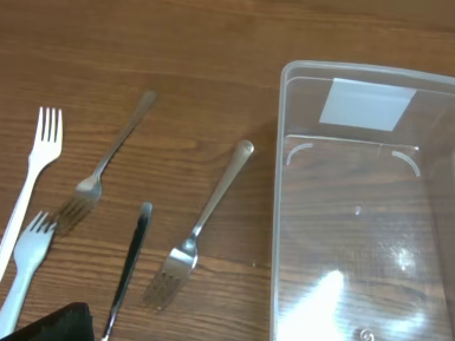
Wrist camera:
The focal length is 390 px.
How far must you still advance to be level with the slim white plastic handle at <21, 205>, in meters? 0.233 meters
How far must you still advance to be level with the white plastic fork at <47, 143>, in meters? 0.289 meters
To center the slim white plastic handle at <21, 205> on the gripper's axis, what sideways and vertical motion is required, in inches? Left 9.3 inches; down 3.8 inches
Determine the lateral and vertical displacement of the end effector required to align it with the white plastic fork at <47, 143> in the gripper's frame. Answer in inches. Left 9.2 inches; down 2.2 inches
